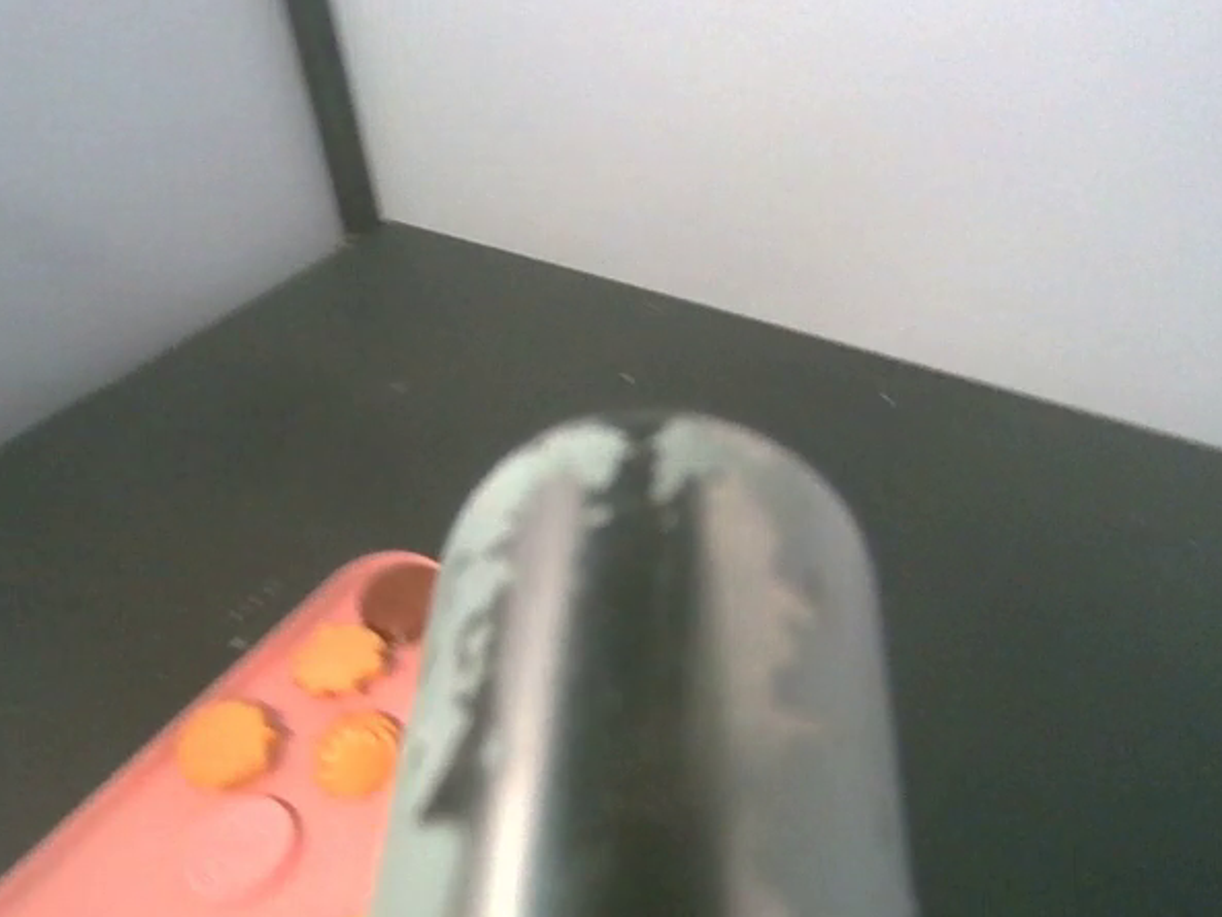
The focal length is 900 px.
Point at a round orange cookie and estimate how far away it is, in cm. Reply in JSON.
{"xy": [359, 742], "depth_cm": 38.7}
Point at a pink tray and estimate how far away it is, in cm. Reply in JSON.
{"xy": [99, 915], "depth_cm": 34.7}
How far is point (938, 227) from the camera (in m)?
0.56
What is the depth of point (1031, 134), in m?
0.50
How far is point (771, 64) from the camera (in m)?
0.56
